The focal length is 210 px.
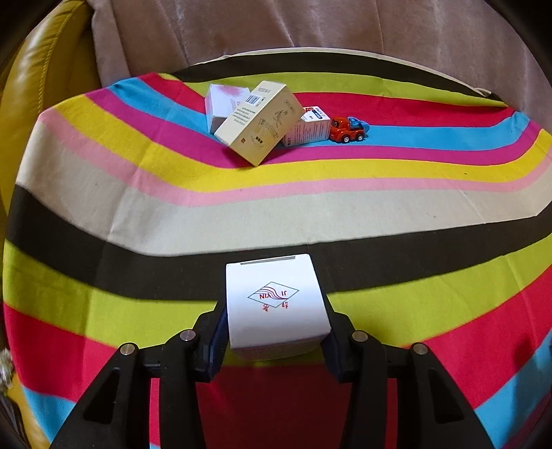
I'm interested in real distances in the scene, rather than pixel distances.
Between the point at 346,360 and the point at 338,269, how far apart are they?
0.269 feet

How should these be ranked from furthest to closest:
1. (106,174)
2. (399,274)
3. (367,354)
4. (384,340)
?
1. (106,174)
2. (399,274)
3. (384,340)
4. (367,354)

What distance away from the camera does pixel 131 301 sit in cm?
13.8

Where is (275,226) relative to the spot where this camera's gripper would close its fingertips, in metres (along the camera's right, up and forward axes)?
(0.003, 0.044, 0.045)

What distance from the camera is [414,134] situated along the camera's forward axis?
0.27 metres

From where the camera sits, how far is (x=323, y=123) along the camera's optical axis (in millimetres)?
253

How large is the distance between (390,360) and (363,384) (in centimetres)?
2.0

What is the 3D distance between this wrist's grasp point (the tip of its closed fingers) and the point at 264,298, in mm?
49

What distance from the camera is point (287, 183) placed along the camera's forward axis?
214 millimetres

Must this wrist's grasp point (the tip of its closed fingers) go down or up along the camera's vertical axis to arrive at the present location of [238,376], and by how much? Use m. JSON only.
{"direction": "down", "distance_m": 0.045}

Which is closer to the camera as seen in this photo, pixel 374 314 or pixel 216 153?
pixel 374 314

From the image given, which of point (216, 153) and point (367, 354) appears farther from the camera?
point (216, 153)

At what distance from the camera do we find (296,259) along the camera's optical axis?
0.306 feet

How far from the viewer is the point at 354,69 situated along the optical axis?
0.27 meters

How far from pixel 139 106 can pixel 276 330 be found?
29.2cm

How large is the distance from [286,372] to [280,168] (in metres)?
0.20

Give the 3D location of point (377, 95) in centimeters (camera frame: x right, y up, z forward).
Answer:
(19.0, 25.6, 28.6)

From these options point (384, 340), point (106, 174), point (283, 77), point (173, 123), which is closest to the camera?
point (384, 340)

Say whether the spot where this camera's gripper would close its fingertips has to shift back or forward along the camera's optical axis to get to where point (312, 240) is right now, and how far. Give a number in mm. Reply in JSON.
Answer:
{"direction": "forward", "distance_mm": 29}

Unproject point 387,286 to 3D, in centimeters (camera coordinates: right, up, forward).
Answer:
(7.7, -3.3, 12.4)

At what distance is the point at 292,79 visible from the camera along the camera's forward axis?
29.0 centimetres

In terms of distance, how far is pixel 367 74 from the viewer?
0.27 m

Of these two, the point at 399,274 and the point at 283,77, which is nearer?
the point at 399,274

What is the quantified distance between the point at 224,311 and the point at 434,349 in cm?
12.7

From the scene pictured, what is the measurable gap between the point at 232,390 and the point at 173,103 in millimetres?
337

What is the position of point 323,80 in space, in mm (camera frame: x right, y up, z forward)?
(88, 272, 287)

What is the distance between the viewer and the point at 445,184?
187 mm
